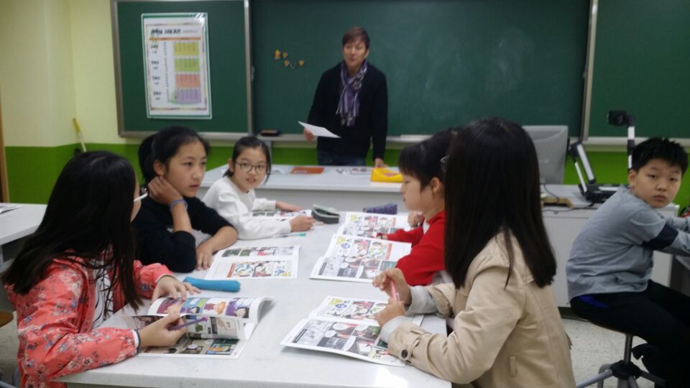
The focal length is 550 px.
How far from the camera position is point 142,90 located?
15.3 ft

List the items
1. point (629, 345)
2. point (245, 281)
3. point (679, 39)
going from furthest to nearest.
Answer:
point (679, 39)
point (629, 345)
point (245, 281)

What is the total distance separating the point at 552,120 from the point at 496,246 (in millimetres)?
3505

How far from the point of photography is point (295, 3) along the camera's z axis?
4.38 meters

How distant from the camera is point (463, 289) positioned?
1.21 metres

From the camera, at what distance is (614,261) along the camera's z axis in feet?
6.66

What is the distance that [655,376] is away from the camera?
2.16 m

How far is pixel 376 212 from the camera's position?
255 cm

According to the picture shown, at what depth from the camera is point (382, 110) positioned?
4.05m

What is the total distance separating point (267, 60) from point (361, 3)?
880mm

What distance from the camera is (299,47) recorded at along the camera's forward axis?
4.44 meters

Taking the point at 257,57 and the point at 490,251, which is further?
the point at 257,57

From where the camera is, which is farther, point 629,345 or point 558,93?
point 558,93

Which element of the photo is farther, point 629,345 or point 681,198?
point 681,198

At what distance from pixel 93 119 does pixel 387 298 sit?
4155 millimetres

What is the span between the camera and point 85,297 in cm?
125

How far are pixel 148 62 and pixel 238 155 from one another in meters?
2.72

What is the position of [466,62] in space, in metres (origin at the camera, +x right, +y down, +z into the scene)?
(0.96, -1.03, 4.34)

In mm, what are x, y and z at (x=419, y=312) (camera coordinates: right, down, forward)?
(185, 293, 1372)

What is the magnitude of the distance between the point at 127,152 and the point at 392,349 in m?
4.27

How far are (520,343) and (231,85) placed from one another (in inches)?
150

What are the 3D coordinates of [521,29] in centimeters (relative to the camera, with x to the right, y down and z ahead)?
(135, -125, 422)

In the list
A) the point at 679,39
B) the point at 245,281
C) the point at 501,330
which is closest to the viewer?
the point at 501,330
